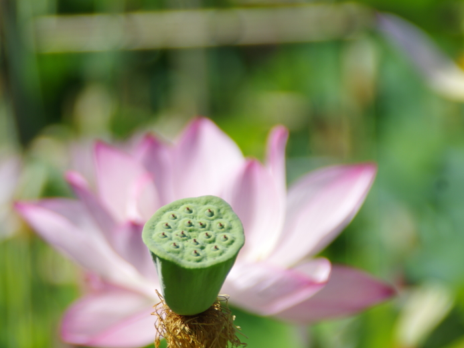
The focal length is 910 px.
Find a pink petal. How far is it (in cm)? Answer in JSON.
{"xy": [79, 239], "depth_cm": 59.2}
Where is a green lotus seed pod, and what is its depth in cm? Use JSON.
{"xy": [194, 250], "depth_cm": 42.2}
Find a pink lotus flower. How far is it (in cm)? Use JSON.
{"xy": [255, 203], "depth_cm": 59.0}
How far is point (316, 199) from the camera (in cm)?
59.9
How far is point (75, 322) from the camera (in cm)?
60.2
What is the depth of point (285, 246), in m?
0.594
